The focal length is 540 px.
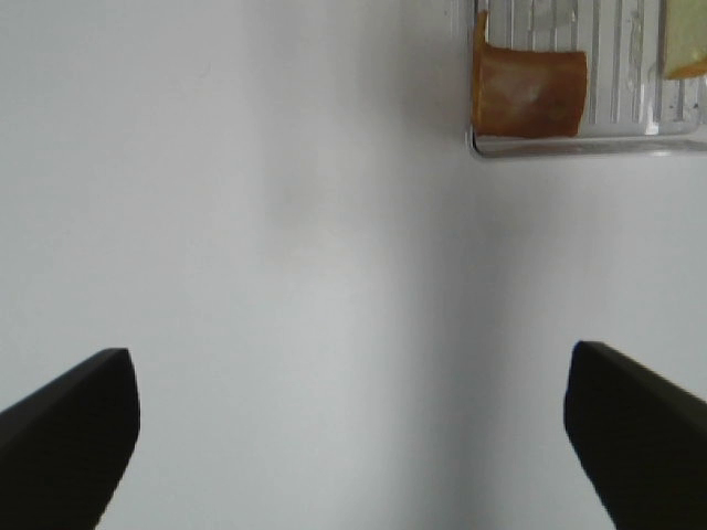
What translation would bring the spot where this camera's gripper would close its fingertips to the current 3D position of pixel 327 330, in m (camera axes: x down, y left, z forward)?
(0.019, 0.013, 0.186)

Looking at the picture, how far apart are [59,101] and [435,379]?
0.254 metres

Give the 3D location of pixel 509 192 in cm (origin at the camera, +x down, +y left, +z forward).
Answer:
(-2.6, -8.5, 29.4)

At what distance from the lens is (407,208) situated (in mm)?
296

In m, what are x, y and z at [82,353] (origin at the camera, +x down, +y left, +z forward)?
(0.064, 0.152, 0.312)

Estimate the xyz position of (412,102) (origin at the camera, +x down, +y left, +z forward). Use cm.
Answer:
(-7.3, -3.2, 28.9)

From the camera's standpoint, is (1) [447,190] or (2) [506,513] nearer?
(1) [447,190]

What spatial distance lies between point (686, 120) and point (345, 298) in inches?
7.96

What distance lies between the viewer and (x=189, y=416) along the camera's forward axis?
0.316 meters

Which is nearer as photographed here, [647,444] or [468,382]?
[647,444]

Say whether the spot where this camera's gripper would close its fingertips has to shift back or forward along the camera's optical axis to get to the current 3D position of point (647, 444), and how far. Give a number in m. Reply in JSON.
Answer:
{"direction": "back", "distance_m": 0.027}

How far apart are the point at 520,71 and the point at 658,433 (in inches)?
8.97

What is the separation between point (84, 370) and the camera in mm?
104

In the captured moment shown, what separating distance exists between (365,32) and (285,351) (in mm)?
178

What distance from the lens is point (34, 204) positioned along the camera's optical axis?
300 mm

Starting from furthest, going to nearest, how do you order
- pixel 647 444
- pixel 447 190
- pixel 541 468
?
pixel 541 468, pixel 447 190, pixel 647 444

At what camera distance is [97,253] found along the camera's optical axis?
30.3 cm

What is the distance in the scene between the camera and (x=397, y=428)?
0.313m

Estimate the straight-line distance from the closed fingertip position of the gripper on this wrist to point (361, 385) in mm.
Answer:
197

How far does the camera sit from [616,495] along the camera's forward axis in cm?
10.3

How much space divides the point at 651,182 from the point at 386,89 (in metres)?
0.149

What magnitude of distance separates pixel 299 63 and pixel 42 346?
0.701 ft

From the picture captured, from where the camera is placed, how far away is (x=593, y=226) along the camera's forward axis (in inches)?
11.62

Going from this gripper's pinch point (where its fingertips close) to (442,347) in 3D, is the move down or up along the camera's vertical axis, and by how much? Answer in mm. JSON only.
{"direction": "down", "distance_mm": 28}

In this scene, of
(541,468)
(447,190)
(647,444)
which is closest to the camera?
(647,444)

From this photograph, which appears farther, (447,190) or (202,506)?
(202,506)

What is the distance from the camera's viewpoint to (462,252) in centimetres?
29.9
